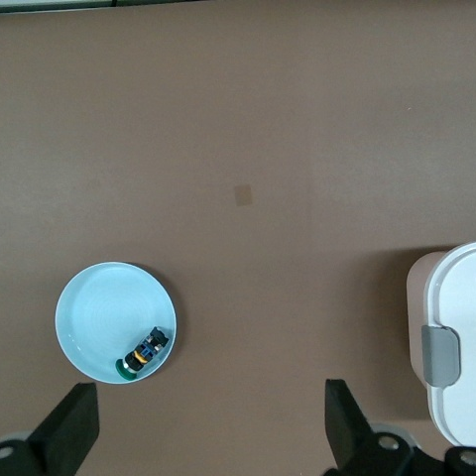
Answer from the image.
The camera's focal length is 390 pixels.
Should the green-capped switch be moved right or left so that it lands in the horizontal middle of the photo?
right
From this view, does the blue plate seen at (101, 317) appear narrower than 30 cm? Reply YES or NO.
YES
Give the horizontal direction the blue plate seen at (101, 317) has to move in to be centred in the image.
right
